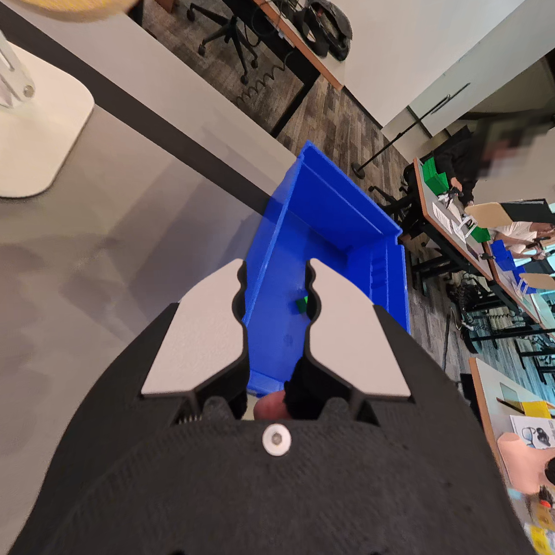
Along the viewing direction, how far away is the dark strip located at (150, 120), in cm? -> roughly 29.7 cm
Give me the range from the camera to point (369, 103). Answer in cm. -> roughly 377.6 cm
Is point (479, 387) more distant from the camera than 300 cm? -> no
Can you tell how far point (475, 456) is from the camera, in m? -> roughly 0.051 m
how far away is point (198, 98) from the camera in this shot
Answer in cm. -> roughly 36.1 cm
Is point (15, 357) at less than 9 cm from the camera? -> no
